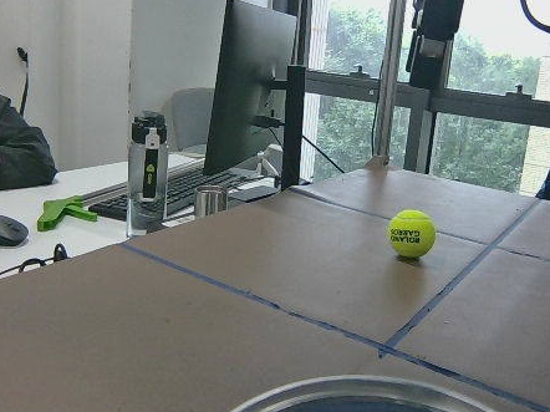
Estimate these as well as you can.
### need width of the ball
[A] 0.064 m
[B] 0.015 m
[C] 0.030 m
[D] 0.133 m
[A] 0.064 m

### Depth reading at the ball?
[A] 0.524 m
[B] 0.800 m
[B] 0.800 m

